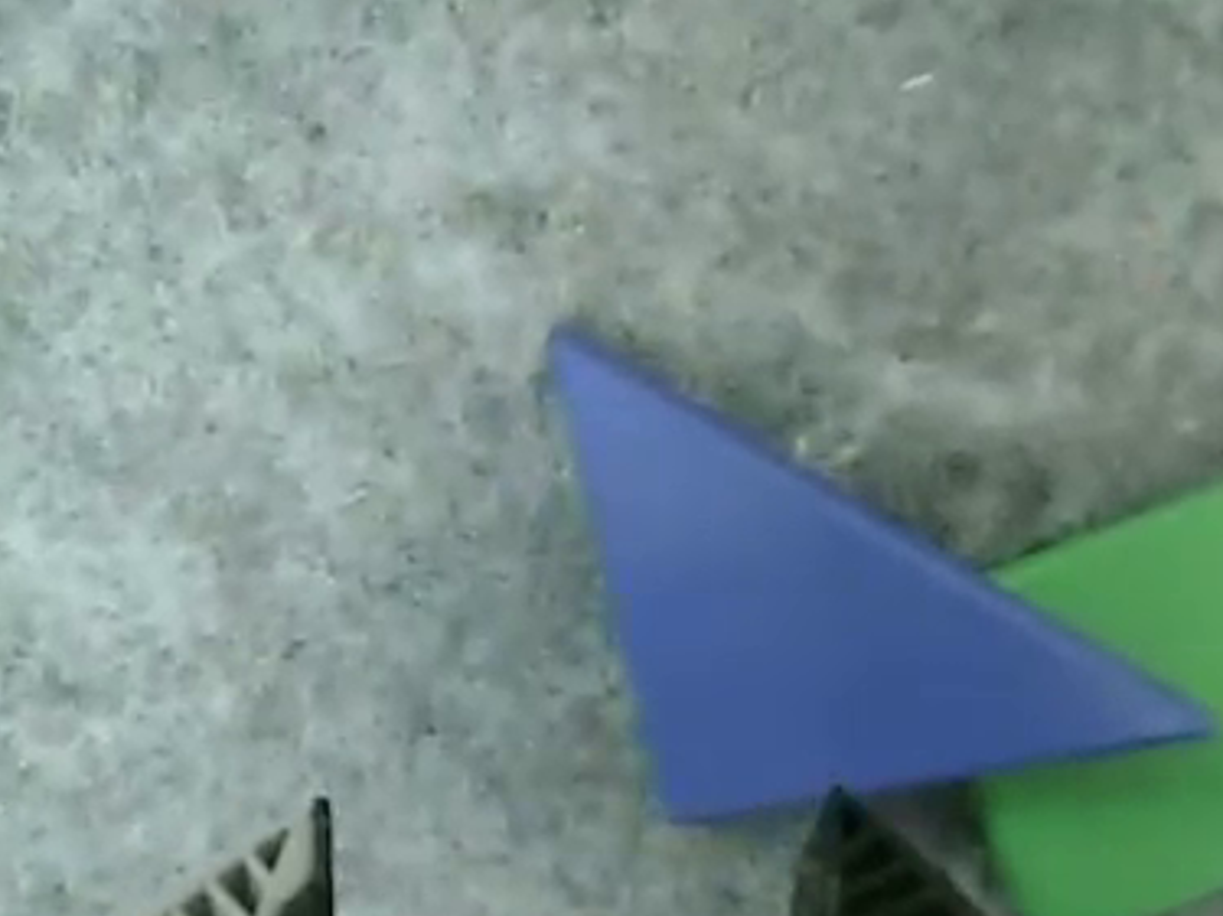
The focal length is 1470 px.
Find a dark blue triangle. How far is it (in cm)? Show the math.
Pixel: (810, 647)
Opposite edges: (709, 815), (889, 520)
Apparent span = sqrt((889 - 709)**2 + (815 - 520)**2) = 346 px
Physical span ~ 3.1 cm
Distance = focal length * physical span / apparent span = 1470 * 3.1 / 346 = 13.2 cm
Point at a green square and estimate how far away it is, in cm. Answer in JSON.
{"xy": [1201, 588], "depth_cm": 13.6}
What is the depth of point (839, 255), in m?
0.145
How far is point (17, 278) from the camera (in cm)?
14.8
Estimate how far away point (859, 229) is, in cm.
14.5
